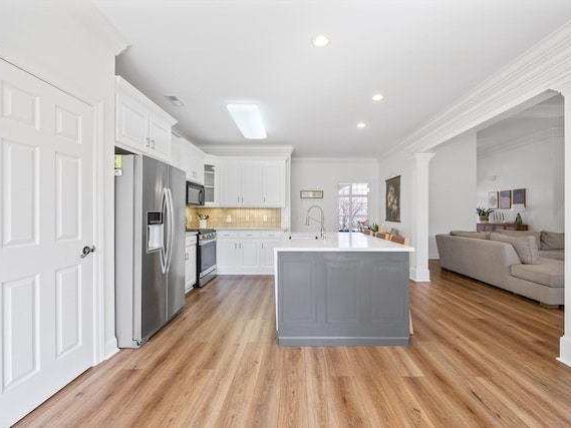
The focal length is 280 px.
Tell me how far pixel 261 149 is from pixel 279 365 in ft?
14.6

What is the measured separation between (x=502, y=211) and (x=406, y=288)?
25.7 ft

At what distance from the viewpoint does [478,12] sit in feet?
6.49

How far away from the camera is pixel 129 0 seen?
195 cm

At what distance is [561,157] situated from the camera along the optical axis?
6.63 metres

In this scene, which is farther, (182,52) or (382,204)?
(382,204)

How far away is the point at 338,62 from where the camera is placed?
2.66m

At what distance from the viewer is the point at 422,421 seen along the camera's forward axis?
161 centimetres

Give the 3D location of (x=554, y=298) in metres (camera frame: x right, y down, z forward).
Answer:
(3.32, 1.04, 3.36)

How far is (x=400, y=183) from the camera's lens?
19.3 ft

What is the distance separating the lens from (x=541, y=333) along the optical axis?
2741mm

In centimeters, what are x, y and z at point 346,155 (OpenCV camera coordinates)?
(155, -146, 698)

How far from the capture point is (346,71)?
282cm

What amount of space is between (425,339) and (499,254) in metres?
2.54

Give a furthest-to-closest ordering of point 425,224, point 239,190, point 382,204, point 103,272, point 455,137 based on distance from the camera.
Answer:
point 382,204
point 239,190
point 425,224
point 455,137
point 103,272

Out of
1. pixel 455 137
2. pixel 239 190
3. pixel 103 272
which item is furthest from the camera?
pixel 239 190

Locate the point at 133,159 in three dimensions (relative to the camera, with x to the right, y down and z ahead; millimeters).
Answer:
(-1364, -490, 2556)

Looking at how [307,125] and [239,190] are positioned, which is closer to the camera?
[307,125]

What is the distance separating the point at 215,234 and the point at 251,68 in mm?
3305

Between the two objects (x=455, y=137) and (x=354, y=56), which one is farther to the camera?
(x=455, y=137)

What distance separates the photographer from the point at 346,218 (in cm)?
749

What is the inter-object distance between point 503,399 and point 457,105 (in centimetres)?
325

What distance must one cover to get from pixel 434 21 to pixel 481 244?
3.84m
